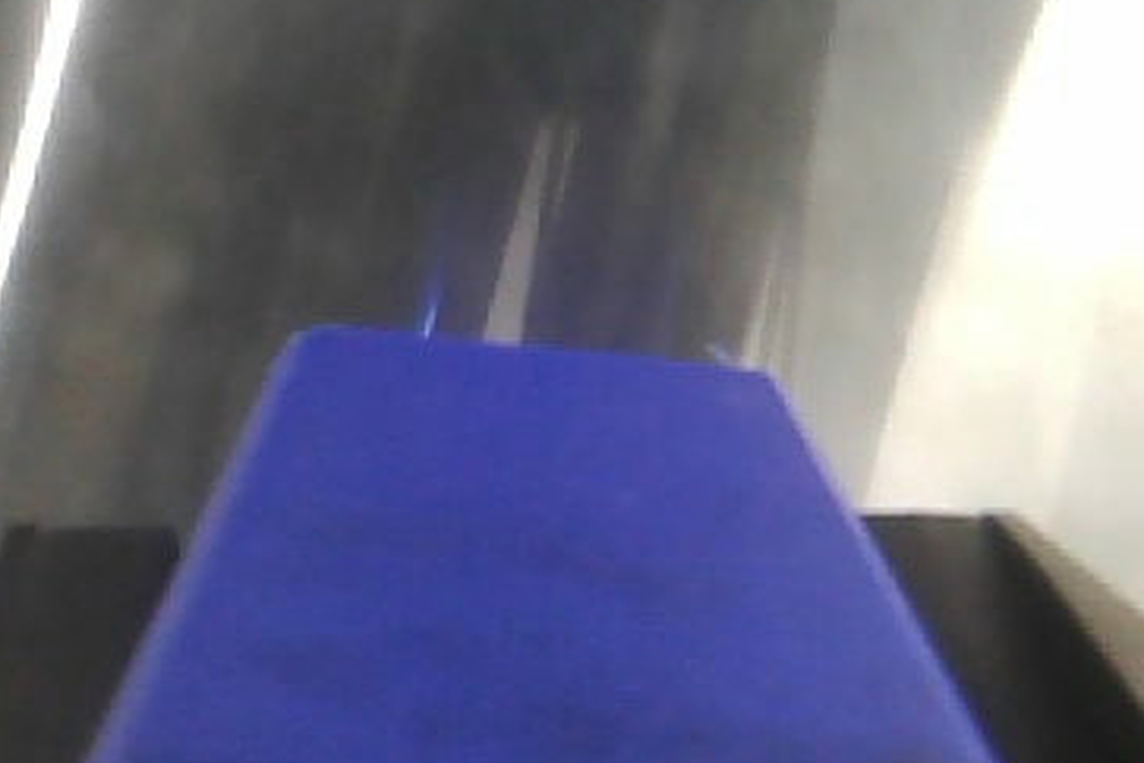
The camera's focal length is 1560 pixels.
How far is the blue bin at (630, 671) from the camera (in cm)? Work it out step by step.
Physical size ≈ 3.7 cm
Opposite edges: (130, 671), (940, 671)
Size in pixels = 940 - 130 = 810 px
Depth = focal length * physical size / size in pixels = 1560 * 3.7 / 810 = 7.1 cm
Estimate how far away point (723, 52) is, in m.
0.20
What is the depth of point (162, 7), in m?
0.20
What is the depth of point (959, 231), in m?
0.20
